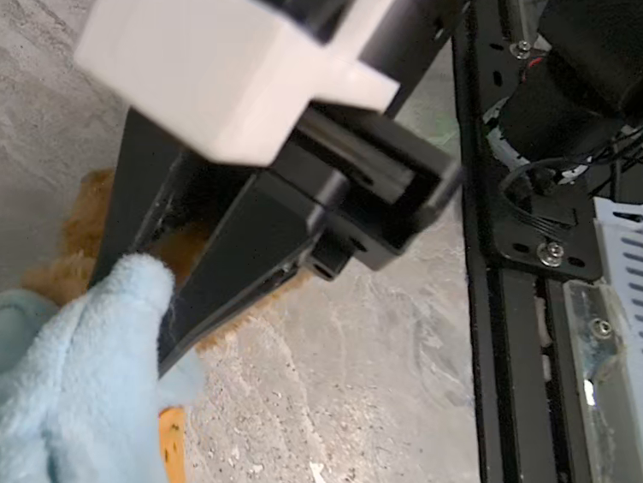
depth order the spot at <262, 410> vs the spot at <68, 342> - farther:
the spot at <262, 410>
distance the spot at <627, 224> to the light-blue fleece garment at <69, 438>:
45.2 centimeters
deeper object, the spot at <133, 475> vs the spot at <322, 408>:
the spot at <322, 408>
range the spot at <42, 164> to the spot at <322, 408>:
22.7 centimeters
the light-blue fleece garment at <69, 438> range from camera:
11.4 centimeters
